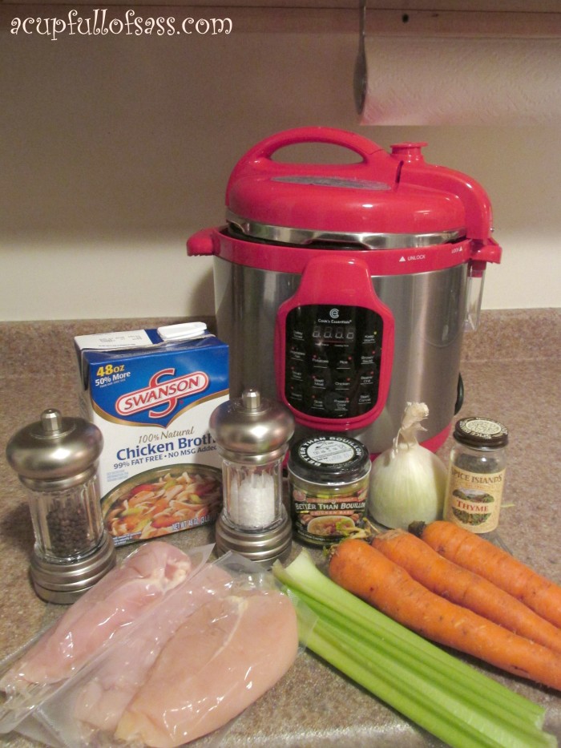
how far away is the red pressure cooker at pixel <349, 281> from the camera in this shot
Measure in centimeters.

84.3 centimeters.

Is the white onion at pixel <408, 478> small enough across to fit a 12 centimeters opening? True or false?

True.

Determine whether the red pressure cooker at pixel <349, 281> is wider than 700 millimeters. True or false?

False.

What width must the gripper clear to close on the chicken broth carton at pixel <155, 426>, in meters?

0.110 meters.

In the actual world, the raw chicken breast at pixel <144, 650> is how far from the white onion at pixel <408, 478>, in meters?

0.297 meters.

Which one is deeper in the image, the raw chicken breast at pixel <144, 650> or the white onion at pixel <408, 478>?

The white onion.

